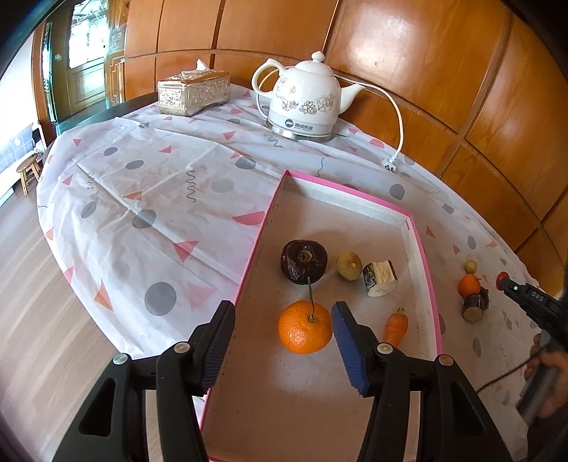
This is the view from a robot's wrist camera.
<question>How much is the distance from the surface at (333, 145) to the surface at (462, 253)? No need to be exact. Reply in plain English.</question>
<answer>Measured point to point, the surface at (333, 145) and the surface at (462, 253) are 348 millimeters apart.</answer>
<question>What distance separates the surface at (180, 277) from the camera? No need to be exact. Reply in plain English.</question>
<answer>The camera is separated from the surface at (180, 277) by 178 millimeters.</answer>
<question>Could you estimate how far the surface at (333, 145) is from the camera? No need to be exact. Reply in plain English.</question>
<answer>The camera is separated from the surface at (333, 145) by 422 millimeters.</answer>
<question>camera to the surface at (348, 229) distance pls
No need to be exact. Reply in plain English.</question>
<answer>Measured from the camera, the surface at (348, 229) is 257 millimeters away.</answer>
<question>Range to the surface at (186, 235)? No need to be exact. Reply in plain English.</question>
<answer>The distance between the camera and the surface at (186, 235) comes out to 207 millimeters.</answer>
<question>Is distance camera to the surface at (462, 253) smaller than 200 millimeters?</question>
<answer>no</answer>
